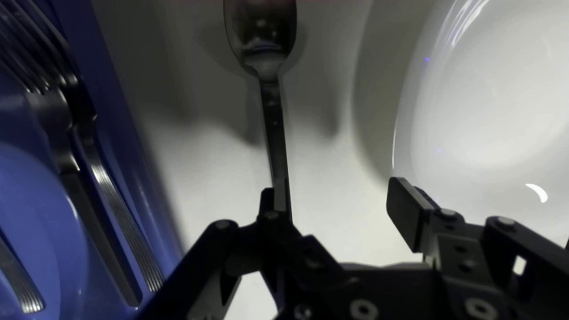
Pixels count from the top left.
Going straight from the cutlery at (x=52, y=106) to the spot at pixel (x=413, y=207) covers 0.19m.
The range from the camera to the spoon holder at (x=132, y=178) is 0.19m.
The cutlery at (x=52, y=106) sits 0.17m from the camera.
The picture puts the plate at (x=485, y=133) at a depth of 0.23m.
Measured from the camera, the spot at pixel (x=413, y=207) is 0.14m away.
From the spoon holder at (x=132, y=178) to the spot at pixel (x=56, y=294) it is 0.11m.
The spot at pixel (x=58, y=149) lies at roughly 0.17m from the camera.
